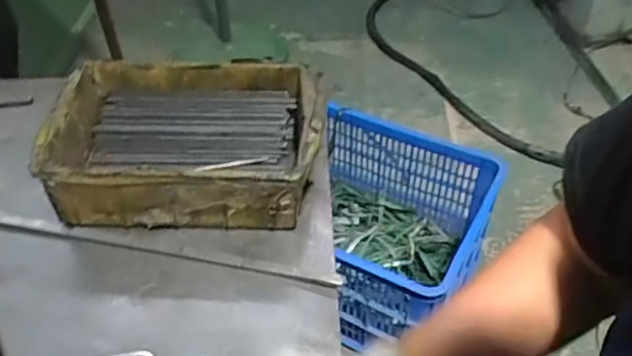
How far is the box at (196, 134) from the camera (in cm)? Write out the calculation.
Edge pixels: (34, 144), (319, 147)
Actual size ~ 28.8 cm
Size in pixels = sqrt((319 - 34)**2 + (147 - 144)**2) = 285 px
Focal length ~ 570 px
Distance = focal length * actual size / size in pixels = 570 * 28.8 / 285 = 57.6 cm
